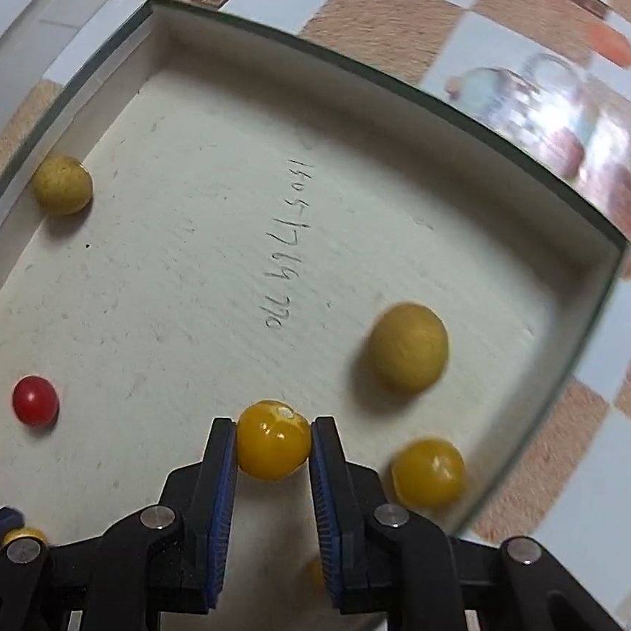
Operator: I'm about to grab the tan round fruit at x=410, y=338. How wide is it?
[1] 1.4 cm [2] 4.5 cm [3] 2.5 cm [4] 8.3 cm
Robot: 3
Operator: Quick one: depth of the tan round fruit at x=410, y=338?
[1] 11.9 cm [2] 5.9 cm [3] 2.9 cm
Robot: 1
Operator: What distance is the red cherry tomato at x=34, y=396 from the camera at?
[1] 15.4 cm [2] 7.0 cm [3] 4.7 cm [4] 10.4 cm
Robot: 1
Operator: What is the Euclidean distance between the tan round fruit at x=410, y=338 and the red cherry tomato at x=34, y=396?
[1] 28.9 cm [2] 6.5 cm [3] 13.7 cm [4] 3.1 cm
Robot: 3
